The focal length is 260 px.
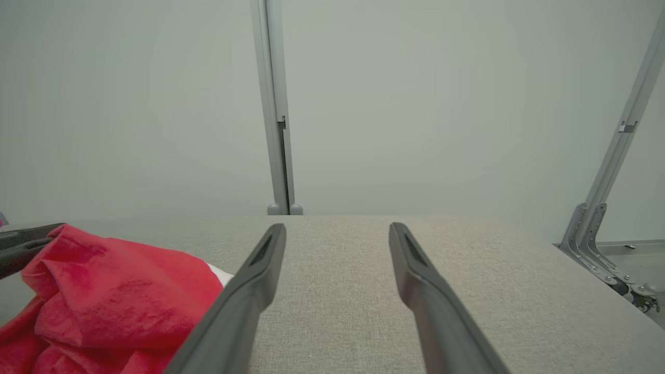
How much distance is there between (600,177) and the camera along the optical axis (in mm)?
770

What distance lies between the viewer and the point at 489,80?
2.162 ft

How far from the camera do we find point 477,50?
630 millimetres

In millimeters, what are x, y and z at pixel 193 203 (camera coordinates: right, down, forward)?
(-441, -15, 809)

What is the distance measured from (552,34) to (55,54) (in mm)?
1274

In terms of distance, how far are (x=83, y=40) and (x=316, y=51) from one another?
58.8 cm

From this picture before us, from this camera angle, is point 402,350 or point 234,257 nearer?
point 402,350

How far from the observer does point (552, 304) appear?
0.27 m

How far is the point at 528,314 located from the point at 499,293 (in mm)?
33

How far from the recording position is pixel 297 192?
0.80 metres

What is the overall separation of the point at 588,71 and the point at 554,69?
0.10 m

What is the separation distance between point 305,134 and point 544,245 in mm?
584

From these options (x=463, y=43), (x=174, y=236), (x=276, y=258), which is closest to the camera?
(x=276, y=258)

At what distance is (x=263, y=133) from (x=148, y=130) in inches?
12.68

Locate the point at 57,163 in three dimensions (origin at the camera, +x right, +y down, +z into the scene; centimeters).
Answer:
(-83.9, -13.7, 74.5)

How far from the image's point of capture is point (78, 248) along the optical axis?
7.42 inches

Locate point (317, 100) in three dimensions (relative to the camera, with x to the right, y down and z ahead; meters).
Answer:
(-0.041, -0.286, 0.679)

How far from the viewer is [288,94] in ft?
2.21

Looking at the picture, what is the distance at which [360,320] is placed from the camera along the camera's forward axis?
0.24 m

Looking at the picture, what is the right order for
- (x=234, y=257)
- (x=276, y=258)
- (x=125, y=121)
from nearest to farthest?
1. (x=276, y=258)
2. (x=234, y=257)
3. (x=125, y=121)

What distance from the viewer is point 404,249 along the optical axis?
3.47 inches

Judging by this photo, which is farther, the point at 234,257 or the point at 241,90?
the point at 241,90
